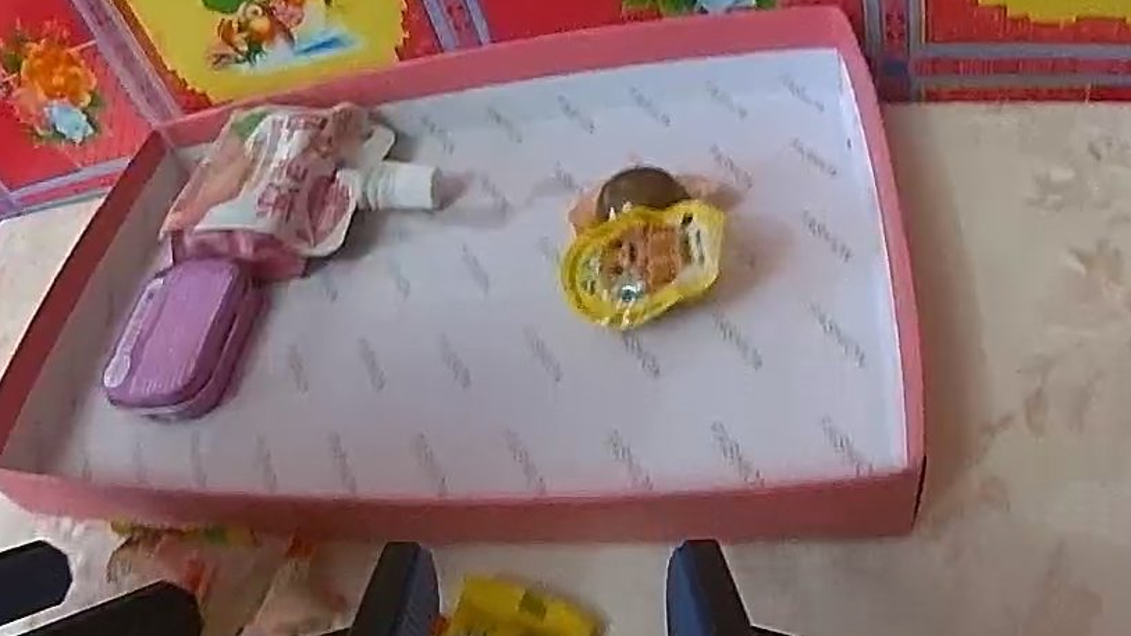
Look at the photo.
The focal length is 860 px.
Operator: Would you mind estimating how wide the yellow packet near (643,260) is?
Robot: It's about 4.6 centimetres across.
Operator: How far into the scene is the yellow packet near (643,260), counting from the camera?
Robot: Somewhere near 22.2 centimetres.
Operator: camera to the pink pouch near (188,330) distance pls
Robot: About 25.8 centimetres.
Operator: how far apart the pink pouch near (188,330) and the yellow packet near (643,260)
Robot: ~14.7 centimetres
